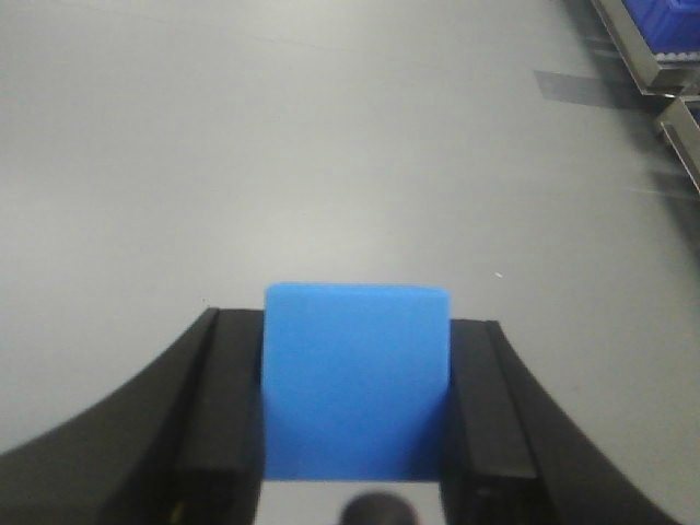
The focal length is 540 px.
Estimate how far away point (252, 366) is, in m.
0.093
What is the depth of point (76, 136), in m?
1.308
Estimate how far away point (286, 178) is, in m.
1.361
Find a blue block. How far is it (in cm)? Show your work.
Position in the image: (356, 383)
Edge pixels: (356, 286), (356, 480)
Size in the image = 480 - 286 = 194 px
Actual size: about 3.7 cm
Depth = focal length * actual size / size in the image = 540 * 3.7 / 194 = 10.3 cm
